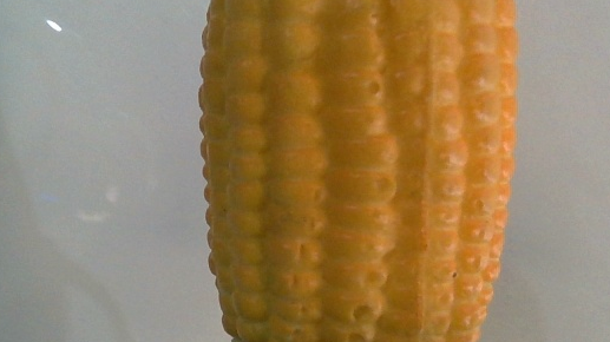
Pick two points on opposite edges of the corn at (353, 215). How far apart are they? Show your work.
Real size ≈ 4.5 cm
Edges: (207, 215), (506, 215)
Apparent size = 506 − 207 = 299 px
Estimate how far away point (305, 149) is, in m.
0.061
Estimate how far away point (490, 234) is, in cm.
6.7
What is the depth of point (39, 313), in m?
0.226
